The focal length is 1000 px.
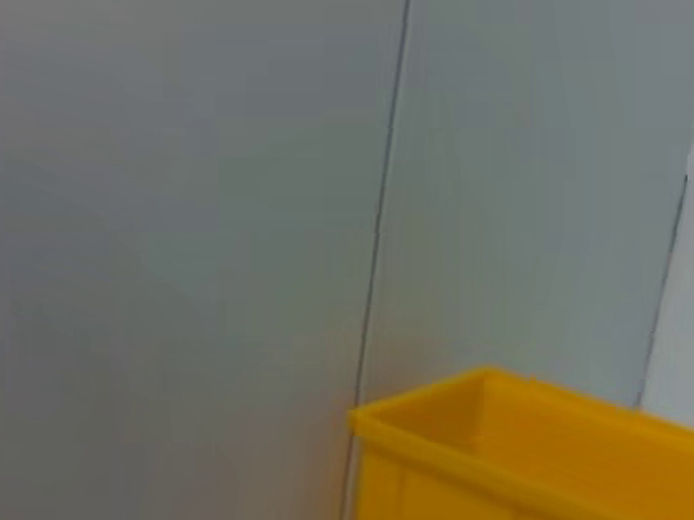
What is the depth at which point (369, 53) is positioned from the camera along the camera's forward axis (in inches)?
19.41

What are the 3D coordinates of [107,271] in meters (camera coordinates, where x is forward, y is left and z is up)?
(0.396, 0.096, -0.005)

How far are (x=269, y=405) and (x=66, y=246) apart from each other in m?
0.151

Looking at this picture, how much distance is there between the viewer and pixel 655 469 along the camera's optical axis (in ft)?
1.766

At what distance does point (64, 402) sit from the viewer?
39.4 cm

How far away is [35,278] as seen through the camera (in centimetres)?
37.1

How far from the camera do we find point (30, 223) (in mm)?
366

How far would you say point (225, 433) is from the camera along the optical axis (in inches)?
18.47

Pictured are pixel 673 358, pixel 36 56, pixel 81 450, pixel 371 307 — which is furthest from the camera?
pixel 673 358

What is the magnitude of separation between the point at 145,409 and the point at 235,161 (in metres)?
0.115

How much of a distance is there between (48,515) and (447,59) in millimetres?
309

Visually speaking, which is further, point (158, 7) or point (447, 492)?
point (447, 492)

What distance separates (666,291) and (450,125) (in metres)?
0.379

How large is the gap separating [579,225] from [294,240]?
0.979 ft

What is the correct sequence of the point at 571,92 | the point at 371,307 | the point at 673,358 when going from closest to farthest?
the point at 371,307 < the point at 571,92 < the point at 673,358

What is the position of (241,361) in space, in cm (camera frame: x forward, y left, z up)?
(46.8, 5.0, -4.8)

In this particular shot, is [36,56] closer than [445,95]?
Yes

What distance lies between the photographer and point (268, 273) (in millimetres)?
469

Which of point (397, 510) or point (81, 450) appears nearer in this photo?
point (81, 450)

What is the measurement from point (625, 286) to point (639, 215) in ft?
0.184

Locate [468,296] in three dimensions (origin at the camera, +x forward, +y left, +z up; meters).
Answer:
(0.614, -0.074, -0.022)

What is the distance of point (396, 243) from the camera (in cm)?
54.3

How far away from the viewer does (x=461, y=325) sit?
0.614m
